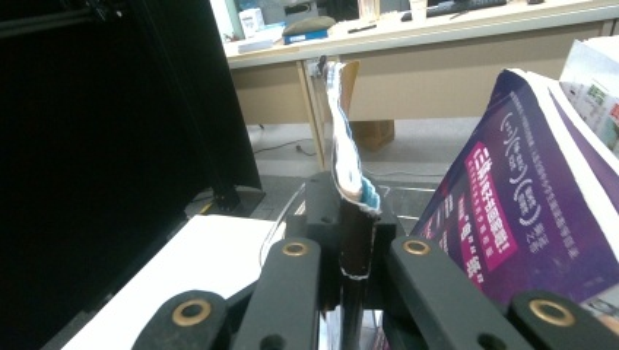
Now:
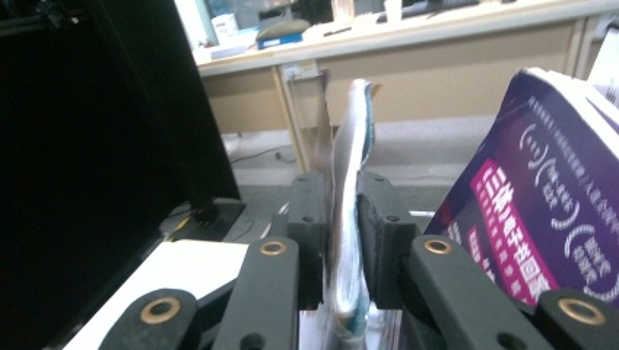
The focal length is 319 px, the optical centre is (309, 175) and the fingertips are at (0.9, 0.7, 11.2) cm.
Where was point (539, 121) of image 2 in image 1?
[514, 109]
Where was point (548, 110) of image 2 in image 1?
[521, 100]
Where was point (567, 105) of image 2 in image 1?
[532, 96]
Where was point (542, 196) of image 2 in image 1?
[507, 163]
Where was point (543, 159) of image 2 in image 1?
[513, 138]
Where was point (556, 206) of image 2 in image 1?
[514, 169]
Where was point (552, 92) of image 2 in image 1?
[525, 86]
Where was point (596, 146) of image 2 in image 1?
[543, 125]
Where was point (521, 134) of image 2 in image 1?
[502, 120]
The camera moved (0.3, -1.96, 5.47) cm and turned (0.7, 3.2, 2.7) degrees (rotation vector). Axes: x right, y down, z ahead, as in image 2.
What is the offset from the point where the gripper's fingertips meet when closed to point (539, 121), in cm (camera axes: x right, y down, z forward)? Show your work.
Match in image 1: (514, 109)
Lens distortion: small
Corrected for the turn = (514, 109) rotated by (-0.7, -3.2, -2.7) degrees = (486, 106)
Parallax in x = 486 - 539 = -53 px
Pixels from centre = 486 - 309 = 177 px
Depth = (focal length * move right - pixels from centre * move ahead) / parallax = (319 * 0.3 - 177 * 5.47) / (-53) = (95.7 - 968.19) / (-53) = -872.49 / (-53) = 16.5 cm
Right of the camera = (x - centre x) * depth / focal length = (539 - 309) * 16.5 / 319 = 11.9 cm
Down from the camera = (y - centre y) * depth / focal length = (121 - 175) * 16.5 / 319 = -2.8 cm
Offset = (right, down, depth) - fingertips = (11.9, -2.8, 16.5) - (0.9, 0.7, 11.2) = (11.0, -3.5, 5.3) cm
Is that point where the fingertips would close? no
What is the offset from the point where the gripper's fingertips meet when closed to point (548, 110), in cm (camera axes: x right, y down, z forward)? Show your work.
Match in image 1: (521, 100)
Lens distortion: small
Corrected for the turn = (521, 100) rotated by (-0.7, -3.2, -2.7) degrees = (492, 97)
Parallax in x = 492 - 548 = -56 px
Pixels from centre = 492 - 309 = 183 px
Depth = (focal length * move right - pixels from centre * move ahead) / parallax = (319 * 0.3 - 183 * 5.47) / (-56) = (95.7 - 1001.01) / (-56) = -905.31 / (-56) = 16.2 cm
Right of the camera: about 12.3 cm
Down from the camera: about -3.4 cm
Offset = (right, down, depth) - fingertips = (12.3, -3.4, 16.2) - (0.9, 0.7, 11.2) = (11.4, -4.1, 5.0) cm
Is that point where the fingertips would close? no
